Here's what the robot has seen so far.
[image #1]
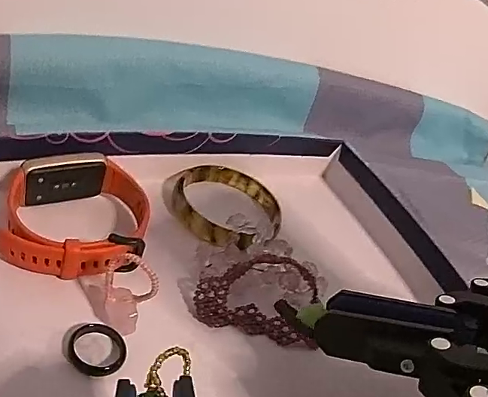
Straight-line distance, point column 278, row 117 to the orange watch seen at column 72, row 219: 228 mm.
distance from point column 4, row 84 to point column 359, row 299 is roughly 238 mm
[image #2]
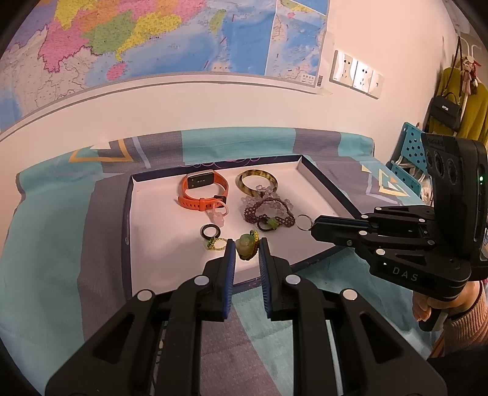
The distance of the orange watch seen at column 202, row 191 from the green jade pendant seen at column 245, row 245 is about 163 mm.
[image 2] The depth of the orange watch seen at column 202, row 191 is 267 mm.
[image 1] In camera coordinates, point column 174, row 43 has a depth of 322 mm.
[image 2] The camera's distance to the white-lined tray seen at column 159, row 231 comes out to 203 mm.
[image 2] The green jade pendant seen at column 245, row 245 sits 121 mm from the camera.
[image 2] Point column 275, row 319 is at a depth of 66 mm.
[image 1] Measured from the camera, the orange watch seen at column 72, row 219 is 206 mm away.
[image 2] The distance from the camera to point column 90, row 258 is 153 mm.
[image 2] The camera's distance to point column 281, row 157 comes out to 319 mm.
